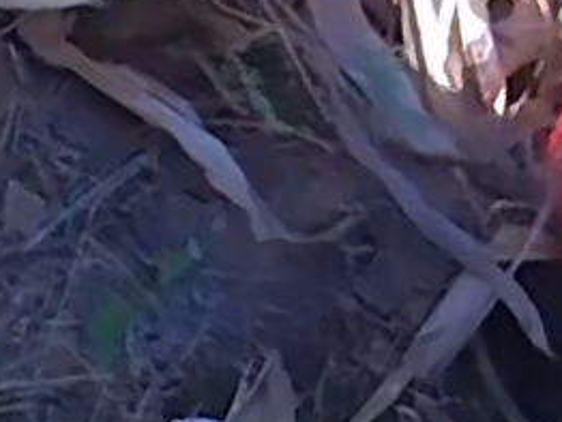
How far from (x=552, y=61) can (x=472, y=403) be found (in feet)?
0.940

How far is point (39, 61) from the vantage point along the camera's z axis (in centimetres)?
99.3

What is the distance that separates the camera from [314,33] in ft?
3.076

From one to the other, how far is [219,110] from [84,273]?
0.630ft

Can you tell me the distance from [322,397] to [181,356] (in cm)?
9.9

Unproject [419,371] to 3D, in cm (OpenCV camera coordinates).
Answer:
(8.8, 10.3, 81.4)

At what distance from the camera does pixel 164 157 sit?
2.977ft

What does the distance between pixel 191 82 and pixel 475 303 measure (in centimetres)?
33.4

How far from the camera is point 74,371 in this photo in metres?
0.836

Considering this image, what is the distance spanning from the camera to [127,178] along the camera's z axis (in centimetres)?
89.9

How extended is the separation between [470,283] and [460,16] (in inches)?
10.90

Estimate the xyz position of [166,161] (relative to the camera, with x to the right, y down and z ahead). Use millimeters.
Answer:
(-83, -36, 906)

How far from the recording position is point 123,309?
854mm

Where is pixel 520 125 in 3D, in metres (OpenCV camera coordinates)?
(0.166, -0.060, 0.899)

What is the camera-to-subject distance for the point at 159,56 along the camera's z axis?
41.71 inches

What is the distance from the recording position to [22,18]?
1024 millimetres

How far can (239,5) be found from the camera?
1.037 m

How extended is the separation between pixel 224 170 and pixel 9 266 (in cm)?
16.7
